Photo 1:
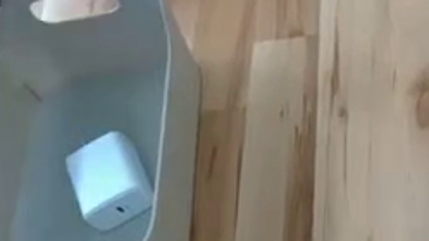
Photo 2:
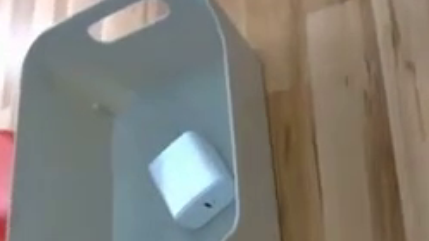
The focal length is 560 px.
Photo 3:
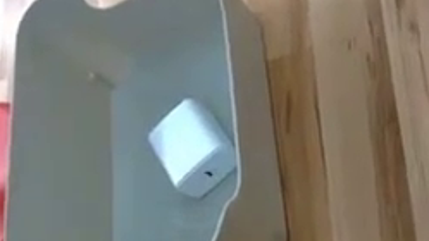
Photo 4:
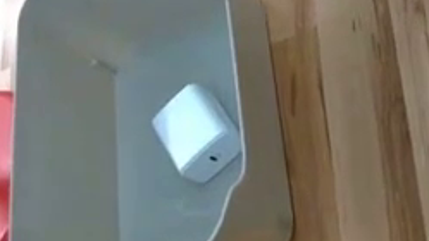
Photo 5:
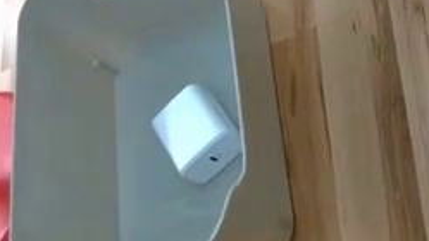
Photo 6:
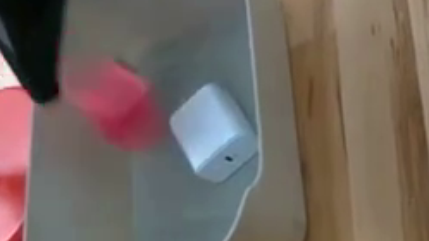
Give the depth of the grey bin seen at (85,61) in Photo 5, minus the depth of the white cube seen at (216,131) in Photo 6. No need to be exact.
6 centimeters.

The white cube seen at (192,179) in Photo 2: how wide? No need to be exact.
4 centimeters.

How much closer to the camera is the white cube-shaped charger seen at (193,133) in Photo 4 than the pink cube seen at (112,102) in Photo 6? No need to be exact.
6 centimeters.

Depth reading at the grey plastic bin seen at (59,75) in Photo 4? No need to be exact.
36 centimeters.

